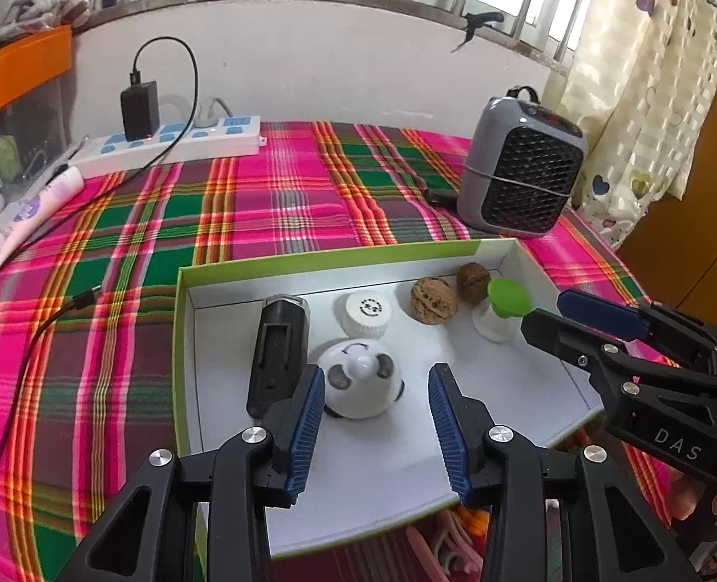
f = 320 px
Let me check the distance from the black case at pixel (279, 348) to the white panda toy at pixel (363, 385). ~1.8 in
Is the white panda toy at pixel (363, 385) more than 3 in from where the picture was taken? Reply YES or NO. YES
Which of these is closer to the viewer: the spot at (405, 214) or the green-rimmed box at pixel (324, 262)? the green-rimmed box at pixel (324, 262)
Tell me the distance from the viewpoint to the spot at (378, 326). ~7.0 in
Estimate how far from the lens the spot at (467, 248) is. ~8.8 in
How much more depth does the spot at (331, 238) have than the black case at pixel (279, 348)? ~3.7 in
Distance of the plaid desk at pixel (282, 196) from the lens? ~10.9 in
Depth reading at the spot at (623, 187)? ~22.0 in
